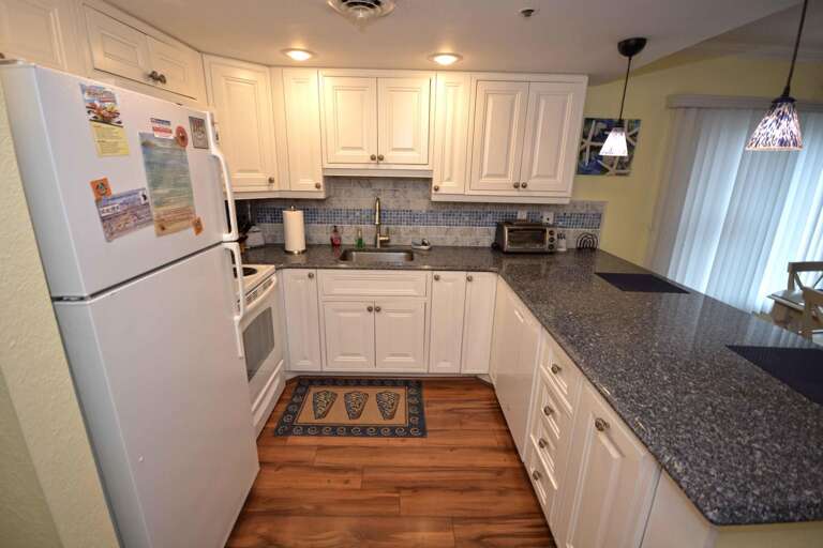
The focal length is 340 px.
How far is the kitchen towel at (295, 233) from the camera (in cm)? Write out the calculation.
Opposite edges: (292, 207), (295, 254)
Physical size ≈ 34.2 cm
Apparent size = √((295 - 292)² + (254 - 207)²) = 47 px
Depth = focal length × physical size / apparent size = 340 × 34.2 / 47 = 247.4 cm
